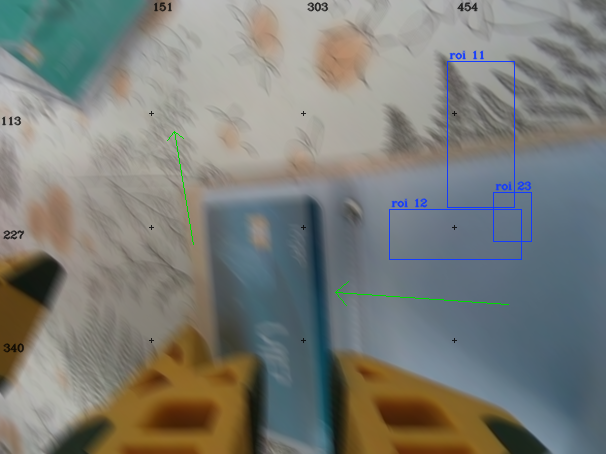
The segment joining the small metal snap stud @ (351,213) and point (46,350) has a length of 30 centimeters.
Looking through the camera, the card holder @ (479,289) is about 11 centimeters away.
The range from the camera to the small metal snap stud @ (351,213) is 13 centimeters.
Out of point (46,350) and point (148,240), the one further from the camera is point (46,350).
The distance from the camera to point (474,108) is 11 centimeters.
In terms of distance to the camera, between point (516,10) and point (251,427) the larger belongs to point (516,10).
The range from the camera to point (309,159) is 14 centimeters.
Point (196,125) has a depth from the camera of 18 centimeters.
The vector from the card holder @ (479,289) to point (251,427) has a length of 7 centimeters.
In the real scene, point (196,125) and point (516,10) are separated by 13 centimeters, point to point.
